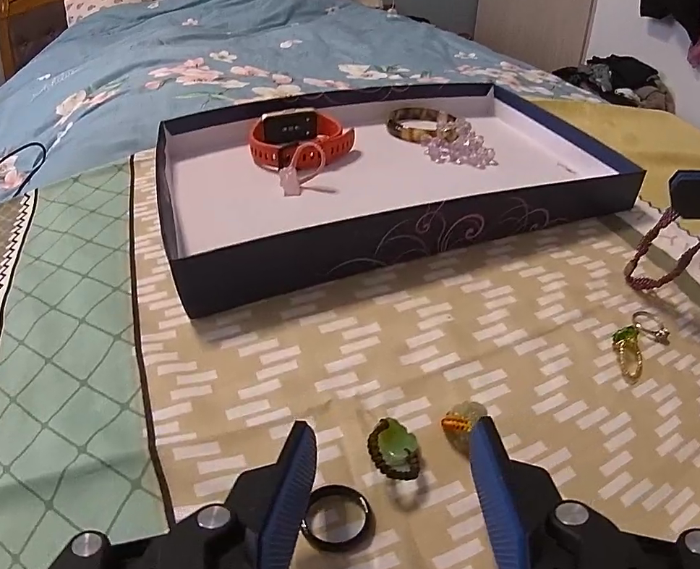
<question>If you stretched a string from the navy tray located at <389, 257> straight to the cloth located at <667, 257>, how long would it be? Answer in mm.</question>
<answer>About 180 millimeters.</answer>
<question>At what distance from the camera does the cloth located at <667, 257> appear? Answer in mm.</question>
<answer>I'd estimate 228 millimeters.</answer>
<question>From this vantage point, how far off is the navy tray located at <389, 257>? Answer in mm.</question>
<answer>Close to 212 millimeters.</answer>
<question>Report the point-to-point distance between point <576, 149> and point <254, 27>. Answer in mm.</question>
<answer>They're about 1460 millimeters apart.</answer>
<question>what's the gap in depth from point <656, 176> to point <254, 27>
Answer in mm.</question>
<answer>Estimated 1072 millimeters.</answer>
